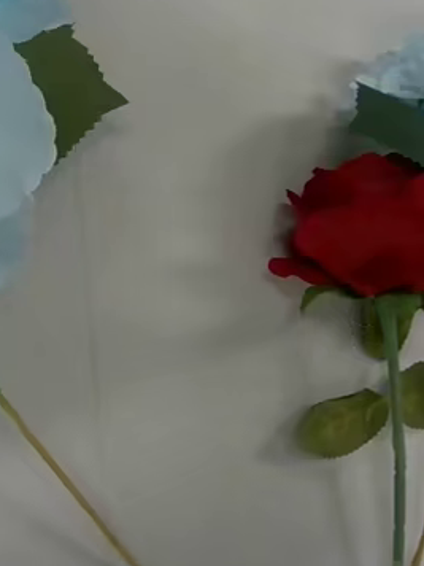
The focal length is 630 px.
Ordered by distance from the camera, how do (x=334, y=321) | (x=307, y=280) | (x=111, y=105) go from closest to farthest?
(x=111, y=105)
(x=307, y=280)
(x=334, y=321)

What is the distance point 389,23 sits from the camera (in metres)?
0.340

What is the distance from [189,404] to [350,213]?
110 millimetres

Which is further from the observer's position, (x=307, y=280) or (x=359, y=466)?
(x=359, y=466)

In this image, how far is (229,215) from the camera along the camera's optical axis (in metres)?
0.294

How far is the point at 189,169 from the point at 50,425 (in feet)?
0.411

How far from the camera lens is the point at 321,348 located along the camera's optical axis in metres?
0.322

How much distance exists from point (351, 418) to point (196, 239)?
0.122 m

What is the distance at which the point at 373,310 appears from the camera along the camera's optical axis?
32.9 centimetres

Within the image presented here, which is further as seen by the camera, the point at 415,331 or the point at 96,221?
the point at 415,331

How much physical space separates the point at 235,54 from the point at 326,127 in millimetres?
63

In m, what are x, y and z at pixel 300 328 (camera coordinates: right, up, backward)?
(0.044, -0.022, -0.316)

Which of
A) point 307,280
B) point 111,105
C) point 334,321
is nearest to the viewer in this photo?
point 111,105

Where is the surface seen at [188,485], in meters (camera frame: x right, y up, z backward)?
(-0.011, -0.089, -0.289)

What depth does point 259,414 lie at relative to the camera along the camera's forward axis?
30.6 centimetres

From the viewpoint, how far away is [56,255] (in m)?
0.256

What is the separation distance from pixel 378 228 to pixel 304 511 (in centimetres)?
14.8

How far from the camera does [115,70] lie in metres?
0.265

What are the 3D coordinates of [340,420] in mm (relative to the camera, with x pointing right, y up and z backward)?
(63, -67, -320)

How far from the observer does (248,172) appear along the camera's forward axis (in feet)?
0.979

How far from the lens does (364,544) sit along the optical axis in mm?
339

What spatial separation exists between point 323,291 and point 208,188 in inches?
2.99

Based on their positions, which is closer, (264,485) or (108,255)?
(108,255)
